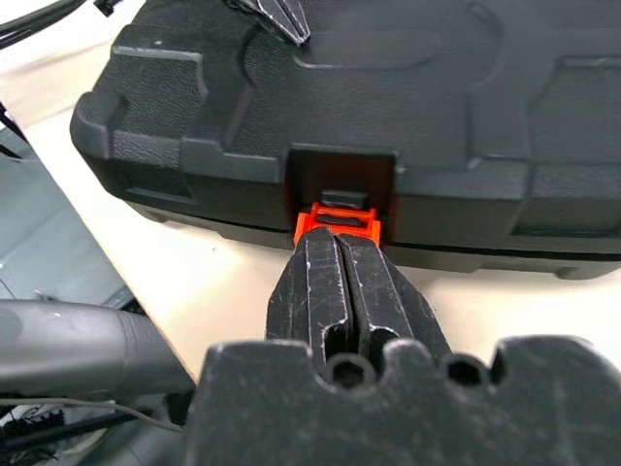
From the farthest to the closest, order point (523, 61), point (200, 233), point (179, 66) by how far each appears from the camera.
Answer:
point (200, 233) → point (179, 66) → point (523, 61)

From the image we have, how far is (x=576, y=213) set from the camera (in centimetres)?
11.1

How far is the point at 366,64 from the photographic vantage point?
0.140 m

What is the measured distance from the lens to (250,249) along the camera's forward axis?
0.182 m

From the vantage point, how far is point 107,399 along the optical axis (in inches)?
16.77

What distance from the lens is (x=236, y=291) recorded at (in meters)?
0.173

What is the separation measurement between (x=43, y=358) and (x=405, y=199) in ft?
1.245

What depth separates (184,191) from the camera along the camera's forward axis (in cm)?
14.6

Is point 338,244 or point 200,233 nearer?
point 338,244

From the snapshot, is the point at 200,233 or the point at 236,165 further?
the point at 200,233

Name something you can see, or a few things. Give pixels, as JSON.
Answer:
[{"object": "orange latch", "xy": [337, 221]}]

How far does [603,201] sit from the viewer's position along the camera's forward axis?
0.107 m

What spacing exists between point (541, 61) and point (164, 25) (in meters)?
0.152

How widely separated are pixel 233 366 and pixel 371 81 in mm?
116

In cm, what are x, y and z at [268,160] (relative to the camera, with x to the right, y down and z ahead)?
(-1.3, -2.2, 12.5)

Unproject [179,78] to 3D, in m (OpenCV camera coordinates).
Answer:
(-0.050, -0.060, 0.152)

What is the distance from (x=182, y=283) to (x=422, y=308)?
13.7cm

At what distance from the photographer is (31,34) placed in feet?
0.932
